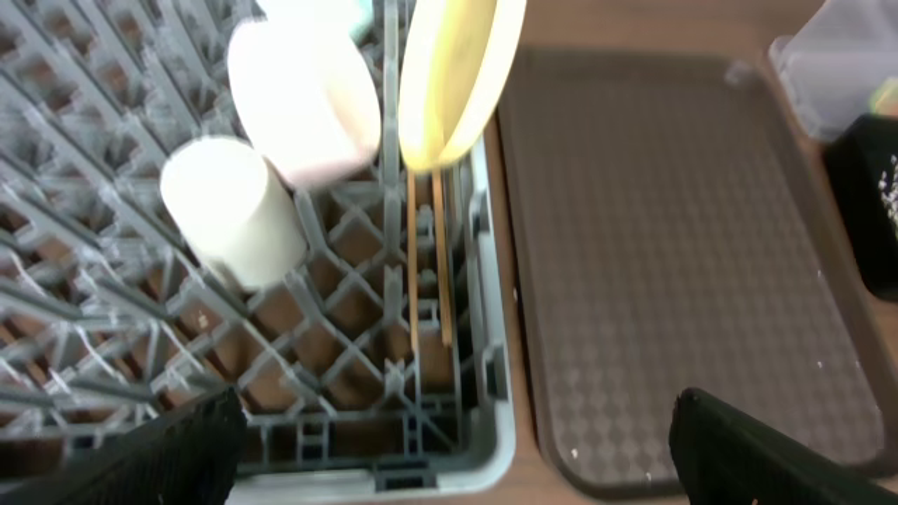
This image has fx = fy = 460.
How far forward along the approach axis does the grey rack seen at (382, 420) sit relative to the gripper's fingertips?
6.3 inches
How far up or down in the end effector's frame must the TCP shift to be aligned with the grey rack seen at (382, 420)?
down 6.7 inches
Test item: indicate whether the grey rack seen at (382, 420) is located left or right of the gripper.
left
